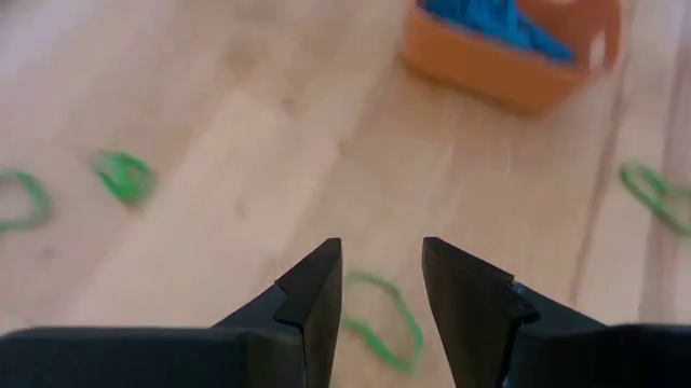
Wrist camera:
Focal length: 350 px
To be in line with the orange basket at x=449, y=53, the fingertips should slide 6.3 centimeters right.
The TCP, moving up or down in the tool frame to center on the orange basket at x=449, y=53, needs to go 6.8 centimeters up.
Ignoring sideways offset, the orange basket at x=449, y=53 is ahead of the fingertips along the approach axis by 17.8 centimeters.
